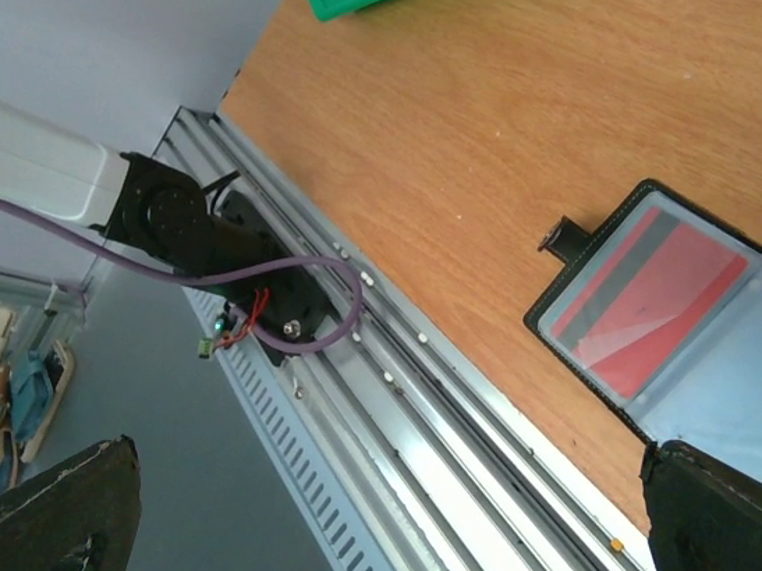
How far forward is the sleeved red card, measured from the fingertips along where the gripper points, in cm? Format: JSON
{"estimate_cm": 16.9}
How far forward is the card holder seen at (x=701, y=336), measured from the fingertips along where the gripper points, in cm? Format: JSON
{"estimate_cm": 14.3}
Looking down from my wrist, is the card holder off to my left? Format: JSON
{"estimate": false}
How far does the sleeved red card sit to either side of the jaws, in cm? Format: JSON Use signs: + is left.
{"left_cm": -13.4}
